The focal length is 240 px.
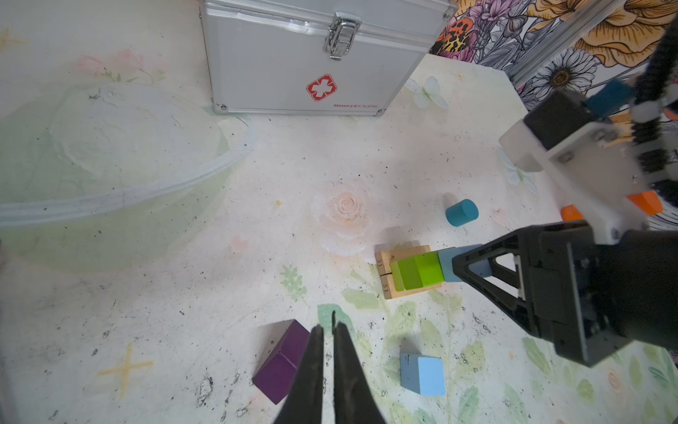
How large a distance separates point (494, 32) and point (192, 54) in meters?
0.633

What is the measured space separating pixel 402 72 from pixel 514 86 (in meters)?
0.590

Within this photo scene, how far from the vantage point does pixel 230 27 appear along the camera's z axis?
20.7 centimetres

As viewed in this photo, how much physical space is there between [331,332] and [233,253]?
0.124 m

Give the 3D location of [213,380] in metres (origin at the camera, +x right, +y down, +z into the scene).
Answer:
(-0.096, 0.135, 0.196)

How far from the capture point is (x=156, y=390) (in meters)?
0.182

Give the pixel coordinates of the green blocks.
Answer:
[417,271]

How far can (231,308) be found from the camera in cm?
21.9

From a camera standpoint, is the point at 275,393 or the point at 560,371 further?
the point at 560,371

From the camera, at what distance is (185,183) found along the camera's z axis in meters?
0.247

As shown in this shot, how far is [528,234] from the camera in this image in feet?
0.499

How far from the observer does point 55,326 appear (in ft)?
0.579

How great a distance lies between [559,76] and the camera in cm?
60.7

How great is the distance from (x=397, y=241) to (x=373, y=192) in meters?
0.068

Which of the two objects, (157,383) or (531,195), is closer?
(157,383)

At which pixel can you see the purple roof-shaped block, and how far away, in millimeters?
(283, 359), 194 millimeters

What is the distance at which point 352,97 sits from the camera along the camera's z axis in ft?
1.085

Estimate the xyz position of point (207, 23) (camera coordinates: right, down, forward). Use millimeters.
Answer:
(-103, -141, 199)

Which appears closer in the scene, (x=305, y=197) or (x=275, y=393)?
(x=275, y=393)
